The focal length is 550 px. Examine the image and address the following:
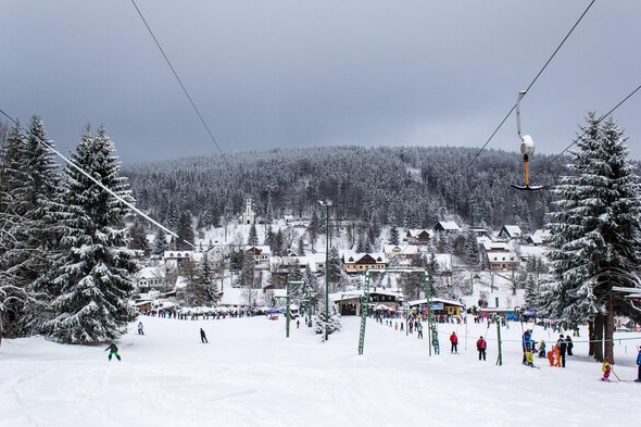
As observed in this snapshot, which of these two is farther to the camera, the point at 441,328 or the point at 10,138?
the point at 441,328

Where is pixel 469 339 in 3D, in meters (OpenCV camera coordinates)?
(11.67, 9.85, 42.66)

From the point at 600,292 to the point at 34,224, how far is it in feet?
92.2

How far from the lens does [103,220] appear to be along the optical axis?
31.2 meters

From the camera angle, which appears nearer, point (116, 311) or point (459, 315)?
point (116, 311)

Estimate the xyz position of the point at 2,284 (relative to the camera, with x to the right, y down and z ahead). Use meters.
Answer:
(-13.88, 3.09, 24.03)

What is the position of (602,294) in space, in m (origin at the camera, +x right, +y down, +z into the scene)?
(14.37, 4.15, 27.78)

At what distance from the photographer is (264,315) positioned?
7942 centimetres

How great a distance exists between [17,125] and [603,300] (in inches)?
1220

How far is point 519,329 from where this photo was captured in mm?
56298

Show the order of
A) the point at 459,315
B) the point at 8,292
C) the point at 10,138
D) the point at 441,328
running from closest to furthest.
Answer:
the point at 8,292 → the point at 10,138 → the point at 441,328 → the point at 459,315

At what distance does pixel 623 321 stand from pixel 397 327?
3905 centimetres

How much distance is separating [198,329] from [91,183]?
21874 mm

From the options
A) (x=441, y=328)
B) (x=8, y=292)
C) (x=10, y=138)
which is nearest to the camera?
(x=8, y=292)

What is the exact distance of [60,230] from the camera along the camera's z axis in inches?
1192

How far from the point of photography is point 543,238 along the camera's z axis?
3217 centimetres

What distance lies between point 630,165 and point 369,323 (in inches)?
1515

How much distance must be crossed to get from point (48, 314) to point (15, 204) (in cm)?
647

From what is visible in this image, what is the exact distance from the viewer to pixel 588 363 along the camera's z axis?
2628cm

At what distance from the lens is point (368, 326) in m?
55.7

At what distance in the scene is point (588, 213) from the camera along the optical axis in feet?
91.6

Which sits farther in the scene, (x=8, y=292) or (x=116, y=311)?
(x=116, y=311)

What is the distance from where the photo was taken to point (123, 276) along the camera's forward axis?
102ft
